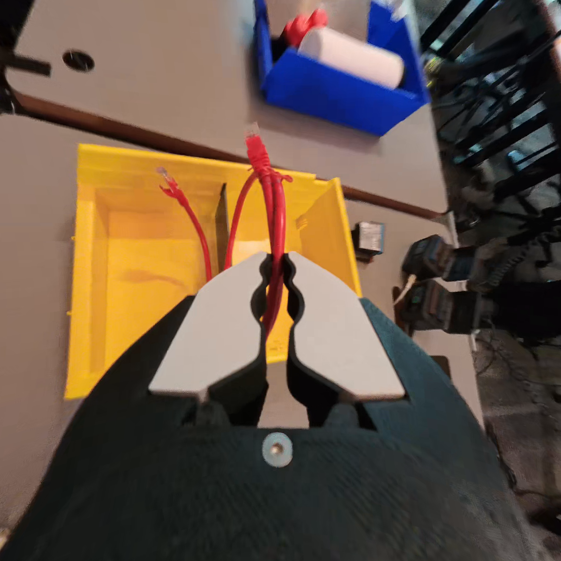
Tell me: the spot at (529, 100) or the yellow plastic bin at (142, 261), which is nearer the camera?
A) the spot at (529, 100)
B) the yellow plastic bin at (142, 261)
B) the yellow plastic bin at (142, 261)
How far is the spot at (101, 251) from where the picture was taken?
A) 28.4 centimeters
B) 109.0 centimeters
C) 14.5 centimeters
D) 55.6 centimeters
A) 28.4 centimeters
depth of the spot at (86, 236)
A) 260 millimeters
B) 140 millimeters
A) 260 millimeters
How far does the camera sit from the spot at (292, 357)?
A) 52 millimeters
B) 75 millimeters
B) 75 millimeters
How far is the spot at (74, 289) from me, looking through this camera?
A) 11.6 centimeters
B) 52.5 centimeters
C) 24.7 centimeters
C) 24.7 centimeters
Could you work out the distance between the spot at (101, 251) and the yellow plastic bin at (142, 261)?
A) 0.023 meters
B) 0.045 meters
B) 0.045 meters
